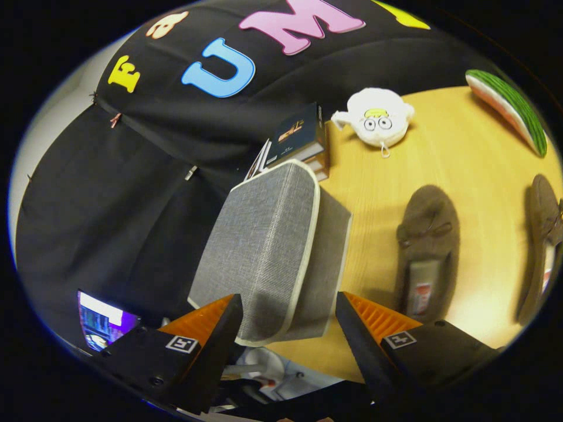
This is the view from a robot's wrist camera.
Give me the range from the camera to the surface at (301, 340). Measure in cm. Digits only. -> 27.4
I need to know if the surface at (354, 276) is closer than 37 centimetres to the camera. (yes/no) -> Yes
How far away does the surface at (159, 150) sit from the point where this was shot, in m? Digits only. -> 0.955
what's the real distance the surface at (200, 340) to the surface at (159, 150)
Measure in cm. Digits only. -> 123.9
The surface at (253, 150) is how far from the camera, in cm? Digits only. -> 96.8
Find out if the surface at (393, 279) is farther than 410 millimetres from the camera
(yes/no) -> No
